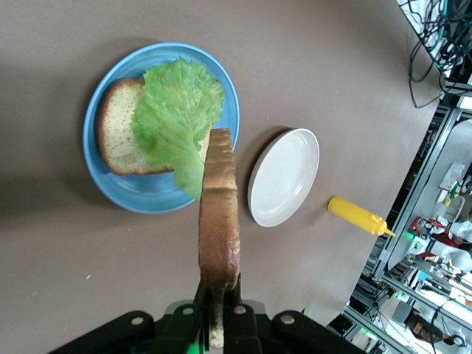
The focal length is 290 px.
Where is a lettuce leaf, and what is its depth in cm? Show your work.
Position in the image: (181, 102)
Opposite edges: (164, 164), (190, 61)
Size in pixels = sqrt((190 - 164)^2 + (164 - 61)^2) = 106 px
Physical size ≈ 11.1 cm
Depth = focal length * physical size / size in pixels = 290 * 11.1 / 106 = 30.4 cm
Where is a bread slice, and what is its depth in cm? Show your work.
Position in the image: (119, 147)
Opposite edges: (111, 86), (140, 174)
Size in pixels = sqrt((140 - 111)^2 + (174 - 86)^2) = 93 px
Physical size ≈ 10.4 cm
Depth = focal length * physical size / size in pixels = 290 * 10.4 / 93 = 32.4 cm
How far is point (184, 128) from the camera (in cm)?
29.7
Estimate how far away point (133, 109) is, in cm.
29.5
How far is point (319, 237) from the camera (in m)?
0.878
